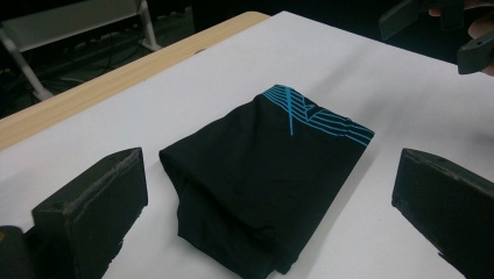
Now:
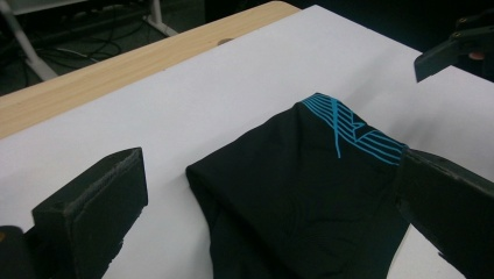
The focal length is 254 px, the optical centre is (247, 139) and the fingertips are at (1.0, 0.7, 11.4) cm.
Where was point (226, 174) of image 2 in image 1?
[191, 154]
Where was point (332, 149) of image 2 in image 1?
[287, 129]
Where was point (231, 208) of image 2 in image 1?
[193, 178]
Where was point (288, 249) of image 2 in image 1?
[238, 204]
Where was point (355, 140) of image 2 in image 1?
[307, 119]
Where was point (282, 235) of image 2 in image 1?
[234, 195]
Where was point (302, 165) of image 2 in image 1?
[257, 143]
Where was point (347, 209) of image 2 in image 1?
[293, 173]
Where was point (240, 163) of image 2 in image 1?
[203, 145]
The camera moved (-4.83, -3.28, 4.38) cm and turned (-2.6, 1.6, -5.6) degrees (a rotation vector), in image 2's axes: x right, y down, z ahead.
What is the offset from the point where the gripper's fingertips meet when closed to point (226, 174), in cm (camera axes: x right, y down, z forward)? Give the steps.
In image 1: (191, 154)
Lens distortion: small
Without the rotation = (191, 154) rotated by (2.6, -1.6, 5.6) degrees = (183, 137)
Shift in x = 183 - 226 = -43 px
Pixels from centre = 183 - 247 = -64 px
Depth = (focal length · move right - pixels from centre · move ahead) / shift = (254 · (-4.83) - (-64) · 4.38) / (-43) = (-1226.82 - (-280.32)) / (-43) = -946.5 / (-43) = 22.0 cm
Right of the camera = (x - centre x) · depth / focal length = (226 - 247) · 22.0 / 254 = -1.8 cm
Down from the camera = (y - centre y) · depth / focal length = (174 - 139) · 22.0 / 254 = 3.0 cm
Offset = (right, down, depth) - fingertips = (-1.8, 3.0, 22.0) - (1.0, 0.7, 11.4) = (-2.8, 2.3, 10.6) cm
Between the fingers? no
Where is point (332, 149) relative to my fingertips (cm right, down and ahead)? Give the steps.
In image 1: (287, 129)
Lens distortion: small
Without the rotation = (287, 129) rotated by (2.6, -1.6, 5.6) degrees = (281, 121)
Shift in x = 281 - 332 = -51 px
Pixels from centre = 281 - 247 = 34 px
Depth = (focal length · move right - pixels from centre · move ahead) / shift = (254 · (-4.83) - 34 · 4.38) / (-51) = (-1226.82 - 148.92) / (-51) = -1375.74 / (-51) = 27.0 cm
Right of the camera = (x - centre x) · depth / focal length = (332 - 247) · 27.0 / 254 = 9.0 cm
Down from the camera = (y - centre y) · depth / focal length = (149 - 139) · 27.0 / 254 = 1.1 cm
Offset = (right, down, depth) - fingertips = (9.0, 1.1, 27.0) - (1.0, 0.7, 11.4) = (8.0, 0.4, 15.6) cm
Between the fingers? no
